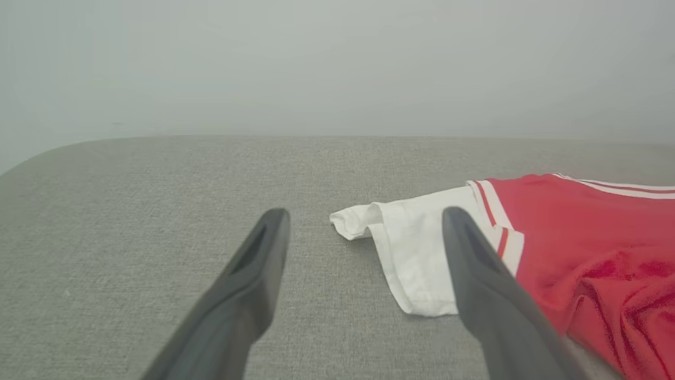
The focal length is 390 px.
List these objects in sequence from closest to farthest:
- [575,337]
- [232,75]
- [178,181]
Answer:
[575,337] < [178,181] < [232,75]

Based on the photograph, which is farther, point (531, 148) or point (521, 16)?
point (521, 16)

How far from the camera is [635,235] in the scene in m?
0.252

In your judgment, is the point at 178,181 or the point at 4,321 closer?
the point at 4,321

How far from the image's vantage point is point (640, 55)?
0.561 meters

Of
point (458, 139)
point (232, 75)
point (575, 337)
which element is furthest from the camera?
point (232, 75)

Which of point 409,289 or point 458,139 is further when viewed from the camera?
point 458,139

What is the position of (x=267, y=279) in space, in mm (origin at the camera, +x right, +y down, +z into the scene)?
(-15, 20, 89)

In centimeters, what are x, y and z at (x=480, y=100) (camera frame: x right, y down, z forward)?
(23.7, -14.8, 61.8)

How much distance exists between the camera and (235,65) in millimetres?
615

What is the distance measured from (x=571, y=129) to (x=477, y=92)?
191 mm

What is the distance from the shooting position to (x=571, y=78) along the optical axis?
1.930ft

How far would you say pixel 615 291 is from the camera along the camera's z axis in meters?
0.198

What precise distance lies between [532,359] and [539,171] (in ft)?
1.143

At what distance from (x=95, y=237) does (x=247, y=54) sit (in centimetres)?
38.8

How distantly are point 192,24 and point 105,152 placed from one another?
253mm

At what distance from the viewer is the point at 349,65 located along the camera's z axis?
0.602 m

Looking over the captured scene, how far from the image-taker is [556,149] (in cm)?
41.1

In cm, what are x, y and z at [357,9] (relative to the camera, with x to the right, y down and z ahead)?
(3.0, -26.1, 55.8)

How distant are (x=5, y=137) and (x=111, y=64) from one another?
262 mm

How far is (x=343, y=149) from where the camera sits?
42.7 centimetres

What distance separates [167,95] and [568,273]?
0.625 metres

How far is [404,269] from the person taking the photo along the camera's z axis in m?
0.236
